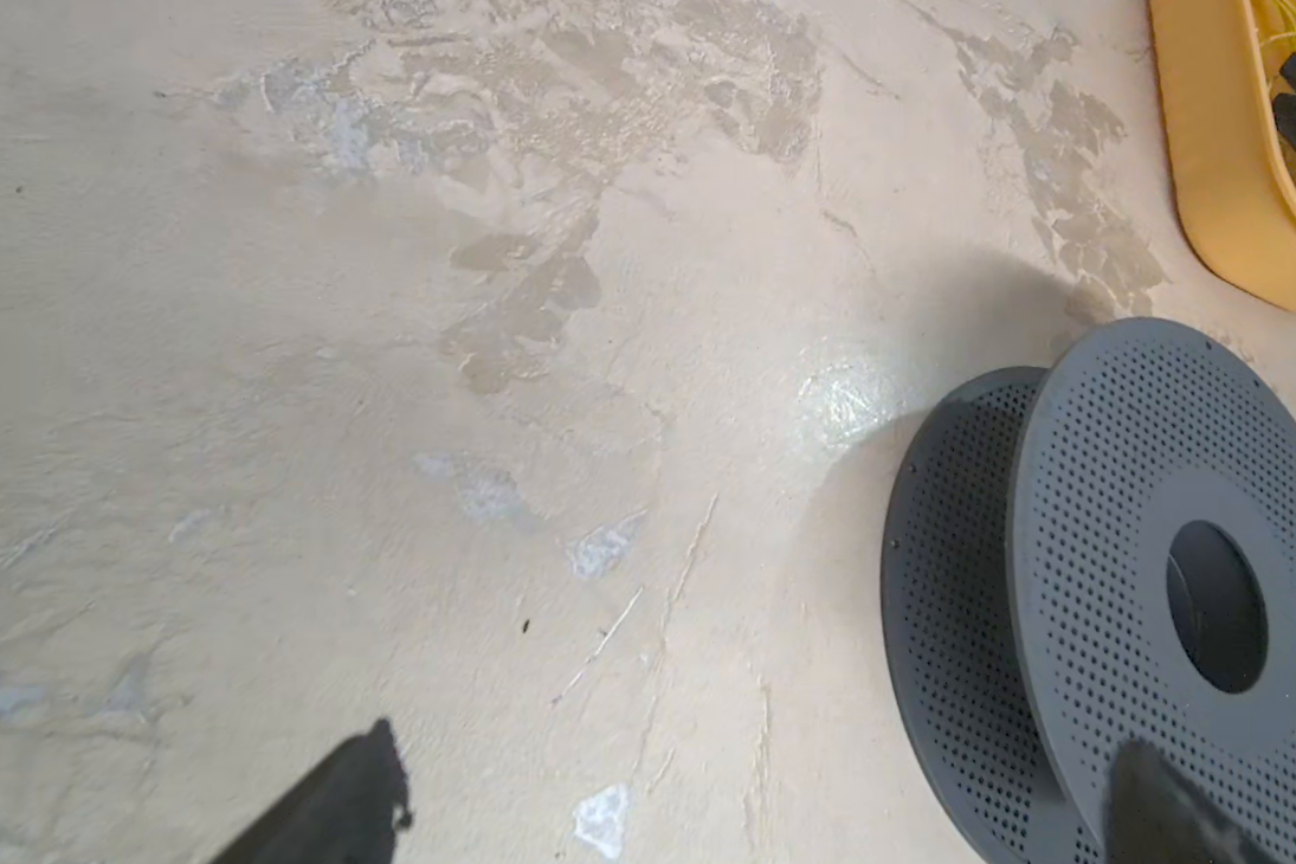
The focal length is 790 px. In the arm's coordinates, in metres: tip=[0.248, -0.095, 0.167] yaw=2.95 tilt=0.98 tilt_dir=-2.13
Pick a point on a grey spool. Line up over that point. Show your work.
Grey spool: pixel (1110, 510)
Spot straight below the gripper: (477, 750)
Gap right in the picture ≈ 0.183 m
Gap up in the picture ≈ 0.066 m
Picture right, in the arm's axes = (cos(yaw), sin(yaw)) = (cos(2.95), sin(2.95)) = (-0.982, 0.190)
Picture up, in the arm's axes = (-sin(yaw), cos(yaw)) = (-0.190, -0.982)
Move = gap right × picture right + gap up × picture up = 0.183 × (-0.982, 0.190) + 0.066 × (-0.190, -0.982) = (-0.192, -0.030) m
Target = tip + move = (0.248, -0.095) + (-0.192, -0.030) = (0.056, -0.125) m
Distance to move = √((-0.192)² + (-0.030)²) = 0.194 m
Lined up to begin with (within 0.02 m)? 0.194 ≥ 0.02, so no
